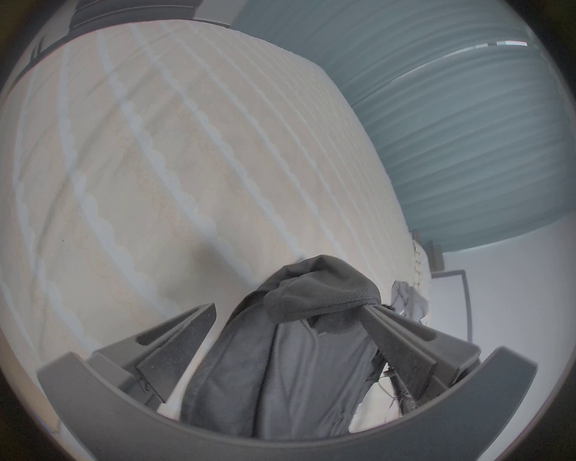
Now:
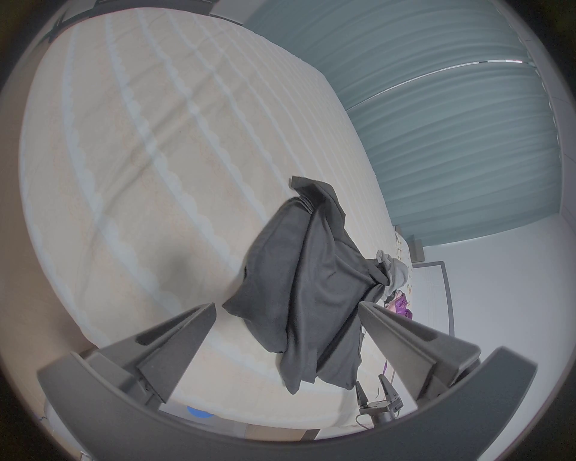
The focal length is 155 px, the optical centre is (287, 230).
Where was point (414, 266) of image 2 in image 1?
[433, 277]
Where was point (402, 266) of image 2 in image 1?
[421, 302]
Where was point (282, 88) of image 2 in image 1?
[251, 90]
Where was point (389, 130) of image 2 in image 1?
[402, 125]
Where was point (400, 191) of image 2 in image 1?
[418, 193]
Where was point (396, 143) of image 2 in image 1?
[411, 140]
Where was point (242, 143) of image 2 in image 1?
[153, 221]
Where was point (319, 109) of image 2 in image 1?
[314, 110]
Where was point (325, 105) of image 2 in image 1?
[323, 103]
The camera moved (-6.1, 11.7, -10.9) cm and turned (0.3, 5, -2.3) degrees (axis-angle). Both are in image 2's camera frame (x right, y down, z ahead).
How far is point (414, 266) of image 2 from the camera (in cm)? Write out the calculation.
In image 1: (433, 277)
Lens distortion: too large to triangulate
Depth by eye ≈ 132.8 cm
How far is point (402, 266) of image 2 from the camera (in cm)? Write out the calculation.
In image 1: (421, 302)
Lens distortion: too large to triangulate
Depth by eye ≈ 55.3 cm
